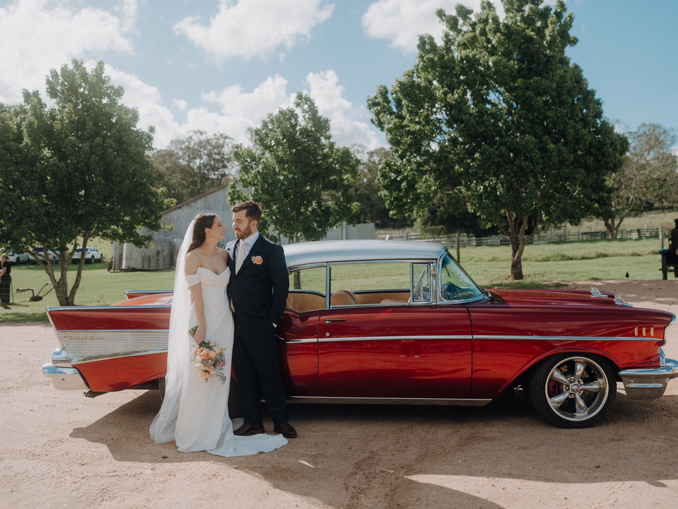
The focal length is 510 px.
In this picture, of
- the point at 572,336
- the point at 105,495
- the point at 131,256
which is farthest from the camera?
the point at 131,256

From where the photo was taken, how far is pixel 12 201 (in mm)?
12881

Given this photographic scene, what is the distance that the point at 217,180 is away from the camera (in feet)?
199

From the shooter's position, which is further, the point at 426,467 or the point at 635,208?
the point at 635,208

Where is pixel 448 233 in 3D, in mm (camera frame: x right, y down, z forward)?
(10054, -1966, 46731)

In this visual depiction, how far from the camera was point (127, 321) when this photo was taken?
4628 mm

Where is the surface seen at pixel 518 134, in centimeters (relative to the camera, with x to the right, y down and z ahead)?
(566, -380, 1605)

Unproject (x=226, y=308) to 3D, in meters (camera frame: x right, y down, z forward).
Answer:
(-0.97, 0.47, 4.44)

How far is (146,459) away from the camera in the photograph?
400 centimetres

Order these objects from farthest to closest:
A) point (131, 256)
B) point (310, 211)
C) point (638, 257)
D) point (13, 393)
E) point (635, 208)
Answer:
point (635, 208)
point (131, 256)
point (638, 257)
point (310, 211)
point (13, 393)

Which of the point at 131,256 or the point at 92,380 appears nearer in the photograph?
the point at 92,380

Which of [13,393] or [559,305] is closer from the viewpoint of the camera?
[559,305]

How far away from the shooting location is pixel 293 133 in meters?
15.9

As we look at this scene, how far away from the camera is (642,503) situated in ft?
10.2

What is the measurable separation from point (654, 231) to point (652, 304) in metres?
43.3

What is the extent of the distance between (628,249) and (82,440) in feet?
106

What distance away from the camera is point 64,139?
538 inches

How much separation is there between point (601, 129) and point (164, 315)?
1570 cm

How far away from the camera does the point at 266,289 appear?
441 cm

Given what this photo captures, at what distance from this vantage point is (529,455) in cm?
386

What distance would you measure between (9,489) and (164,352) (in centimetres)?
147

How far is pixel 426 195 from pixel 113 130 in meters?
10.00

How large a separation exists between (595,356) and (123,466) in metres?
3.94
